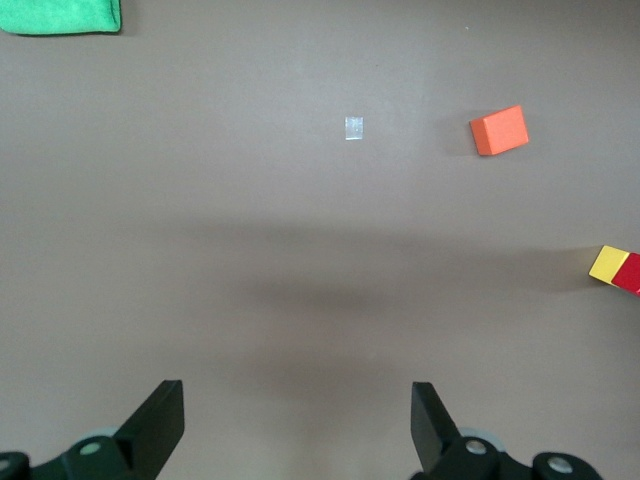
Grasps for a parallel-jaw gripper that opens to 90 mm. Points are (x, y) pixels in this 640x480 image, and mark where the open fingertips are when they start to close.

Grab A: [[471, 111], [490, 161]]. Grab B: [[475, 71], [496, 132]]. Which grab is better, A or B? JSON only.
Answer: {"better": "A", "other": "finger_hits_object"}

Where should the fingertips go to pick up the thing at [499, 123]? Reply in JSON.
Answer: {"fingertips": [[484, 101], [503, 162]]}

